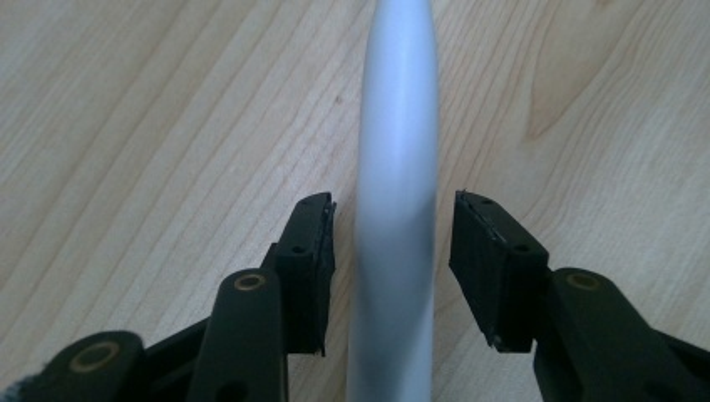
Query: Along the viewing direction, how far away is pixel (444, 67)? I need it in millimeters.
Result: That's 126 mm.
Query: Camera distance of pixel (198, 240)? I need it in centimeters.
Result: It's 12.3 cm away.
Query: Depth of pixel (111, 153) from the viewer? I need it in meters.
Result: About 0.125 m.
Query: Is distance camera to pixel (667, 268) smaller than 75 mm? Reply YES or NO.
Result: NO
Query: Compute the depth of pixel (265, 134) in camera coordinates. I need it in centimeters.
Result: 12.5 cm or so.
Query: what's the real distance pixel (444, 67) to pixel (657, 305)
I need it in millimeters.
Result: Straight line: 108 mm.
